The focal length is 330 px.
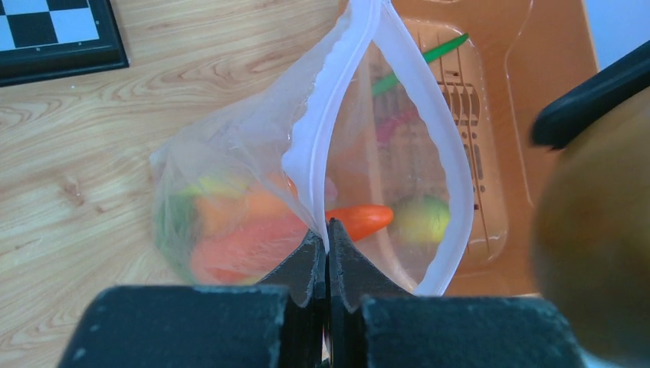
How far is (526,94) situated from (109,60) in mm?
500

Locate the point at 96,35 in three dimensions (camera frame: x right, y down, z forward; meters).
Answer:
(-0.243, -0.157, 0.339)

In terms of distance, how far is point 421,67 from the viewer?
0.139 m

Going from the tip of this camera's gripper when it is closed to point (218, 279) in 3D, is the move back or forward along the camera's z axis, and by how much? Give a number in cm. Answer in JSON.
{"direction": "forward", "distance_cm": 19.1}

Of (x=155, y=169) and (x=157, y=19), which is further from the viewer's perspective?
(x=157, y=19)

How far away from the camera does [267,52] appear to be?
428 millimetres

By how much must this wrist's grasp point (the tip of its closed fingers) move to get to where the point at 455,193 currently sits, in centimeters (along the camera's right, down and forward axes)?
(6.5, -1.4, 1.9)

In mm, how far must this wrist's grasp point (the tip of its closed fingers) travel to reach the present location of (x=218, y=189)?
230

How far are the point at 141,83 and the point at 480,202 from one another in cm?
45.3

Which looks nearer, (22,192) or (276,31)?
(22,192)

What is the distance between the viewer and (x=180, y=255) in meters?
0.358

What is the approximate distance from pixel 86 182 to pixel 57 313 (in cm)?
13.2

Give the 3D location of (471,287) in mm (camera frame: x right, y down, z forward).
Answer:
(179, 127, 418)

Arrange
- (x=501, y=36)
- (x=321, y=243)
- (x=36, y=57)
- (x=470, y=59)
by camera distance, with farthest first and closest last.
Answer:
(x=470, y=59)
(x=501, y=36)
(x=36, y=57)
(x=321, y=243)

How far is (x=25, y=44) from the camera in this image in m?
0.320

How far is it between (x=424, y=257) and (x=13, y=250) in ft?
1.270

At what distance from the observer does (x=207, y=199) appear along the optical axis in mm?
353

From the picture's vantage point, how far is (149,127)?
37.3 centimetres

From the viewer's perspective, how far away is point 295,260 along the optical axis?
0.316 ft

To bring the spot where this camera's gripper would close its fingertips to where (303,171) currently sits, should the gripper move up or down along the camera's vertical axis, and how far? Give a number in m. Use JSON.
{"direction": "up", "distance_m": 0.023}

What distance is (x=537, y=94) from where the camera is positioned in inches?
16.02

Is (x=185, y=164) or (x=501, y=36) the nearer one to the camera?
(x=185, y=164)

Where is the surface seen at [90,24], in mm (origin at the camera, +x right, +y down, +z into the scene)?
(-250, -168, 339)

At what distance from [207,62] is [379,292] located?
40.8 cm

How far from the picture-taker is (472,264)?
43.1cm

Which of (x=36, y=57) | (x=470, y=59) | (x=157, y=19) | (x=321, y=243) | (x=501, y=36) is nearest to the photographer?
(x=321, y=243)

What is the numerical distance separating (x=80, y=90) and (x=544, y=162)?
0.545 meters
